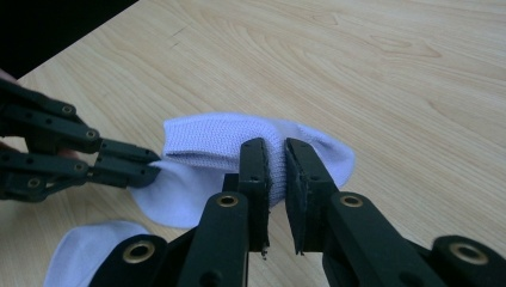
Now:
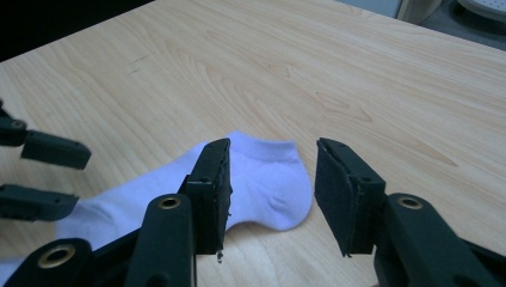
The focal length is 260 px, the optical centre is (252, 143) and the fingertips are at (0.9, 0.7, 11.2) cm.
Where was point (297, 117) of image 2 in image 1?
[353, 64]
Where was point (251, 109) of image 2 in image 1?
[301, 63]
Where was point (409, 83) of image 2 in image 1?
[483, 8]
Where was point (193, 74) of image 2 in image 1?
[235, 38]
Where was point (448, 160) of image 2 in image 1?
out of view
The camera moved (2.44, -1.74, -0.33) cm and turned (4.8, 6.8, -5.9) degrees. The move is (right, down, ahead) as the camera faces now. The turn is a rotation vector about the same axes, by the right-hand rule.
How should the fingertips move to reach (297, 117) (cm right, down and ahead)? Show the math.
Match in image 1: (353, 64)
Lens distortion: small
Without the rotation = (353, 64) rotated by (-4.8, -6.8, 5.9) degrees = (323, 98)
Disparity in x = 323 - 297 = 26 px
Pixels from centre = 323 - 252 = 71 px
Depth = (focal length * move right - pixels from centre * move ahead) / disparity = (260 * 2.44 - 71 * (-0.33)) / 26 = (634.4 - (-23.43)) / 26 = 657.83 / 26 = 25.3 cm
Right of the camera = (x - centre x) * depth / focal length = (297 - 252) * 25.3 / 260 = 4.4 cm
Down from the camera = (y - centre y) * depth / focal length = (117 - 143) * 25.3 / 260 = -2.5 cm
Offset = (right, down, depth) - fingertips = (4.4, -2.5, 25.3) - (0.9, 0.7, 11.2) = (3.5, -3.2, 14.1) cm
Between the fingers? no
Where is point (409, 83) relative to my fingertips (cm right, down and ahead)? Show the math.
Match in image 1: (483, 8)
Lens distortion: small
Without the rotation = (483, 8) rotated by (-4.8, -6.8, 5.9) degrees = (436, 65)
Disparity in x = 436 - 409 = 27 px
Pixels from centre = 436 - 252 = 184 px
Depth = (focal length * move right - pixels from centre * move ahead) / disparity = (260 * 2.44 - 184 * (-0.33)) / 27 = (634.4 - (-60.72)) / 27 = 695.12 / 27 = 25.7 cm
Right of the camera ≈ 15.7 cm
Down from the camera ≈ -6.0 cm
Offset = (right, down, depth) - fingertips = (15.7, -6.0, 25.7) - (0.9, 0.7, 11.2) = (14.8, -6.7, 14.5) cm
Between the fingers? no
